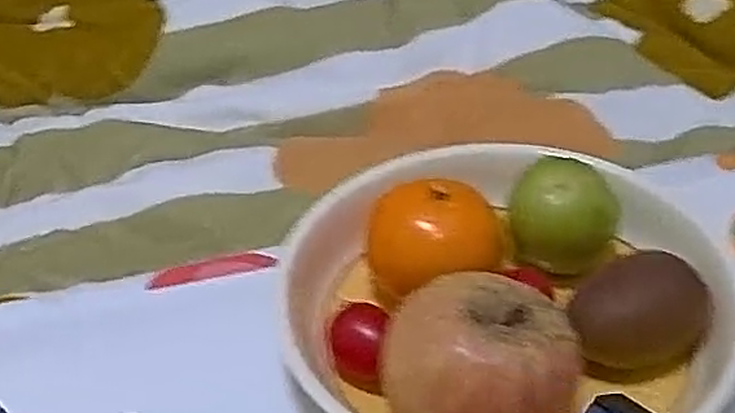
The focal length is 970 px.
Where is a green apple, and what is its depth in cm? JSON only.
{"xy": [565, 212], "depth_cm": 41.1}
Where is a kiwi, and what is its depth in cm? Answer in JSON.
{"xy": [644, 312], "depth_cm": 36.8}
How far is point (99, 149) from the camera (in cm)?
85.9
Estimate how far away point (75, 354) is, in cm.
42.3
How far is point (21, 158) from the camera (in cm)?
86.3
